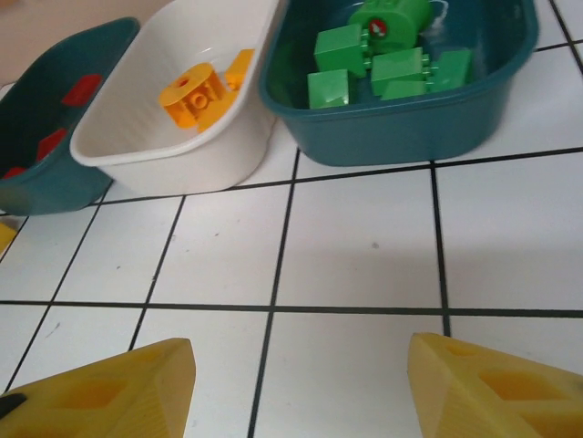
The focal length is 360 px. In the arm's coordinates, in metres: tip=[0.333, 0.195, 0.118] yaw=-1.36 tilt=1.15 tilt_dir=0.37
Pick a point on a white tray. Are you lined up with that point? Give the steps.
White tray: pixel (155, 55)
Where the gripper would land if lowered vertically: (371, 421)
Error right in the picture ≈ -0.170 m
Error up in the picture ≈ 0.347 m
Picture right, in the arm's axes = (cos(yaw), sin(yaw)) = (cos(-1.36), sin(-1.36)) = (0.209, -0.978)
Picture up, in the arm's axes = (-sin(yaw), cos(yaw)) = (0.978, 0.209)
Move = error right · picture right + error up · picture up = -0.170 · (0.209, -0.978) + 0.347 · (0.978, 0.209) = (0.304, 0.239) m
Goal = tip + move = (0.333, 0.195) + (0.304, 0.239) = (0.637, 0.434) m
Distance to move = √(0.304² + 0.239²) = 0.387 m
Lined up (within 0.02 m)? 0.387 ≥ 0.02, so no
